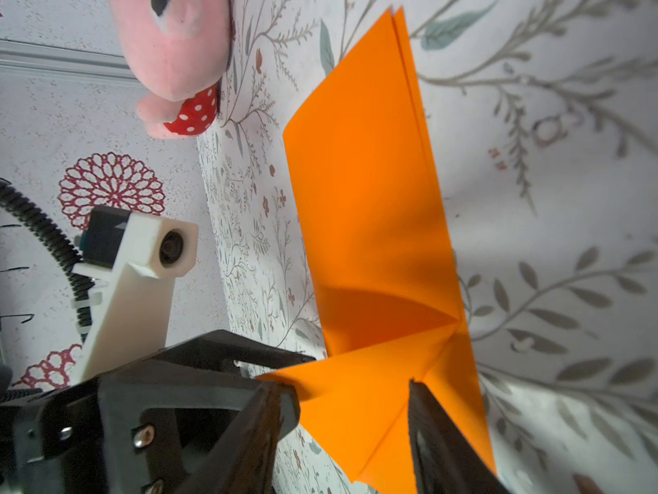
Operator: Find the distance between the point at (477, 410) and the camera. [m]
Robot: It's 0.089 m away.
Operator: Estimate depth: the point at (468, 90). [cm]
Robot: Around 7.3 cm.
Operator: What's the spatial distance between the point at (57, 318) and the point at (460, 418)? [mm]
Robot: Roughly 692 mm in a straight line.
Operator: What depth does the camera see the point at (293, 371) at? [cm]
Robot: Somewhere near 12.0 cm.
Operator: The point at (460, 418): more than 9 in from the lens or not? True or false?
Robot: false
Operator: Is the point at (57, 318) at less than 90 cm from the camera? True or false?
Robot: true
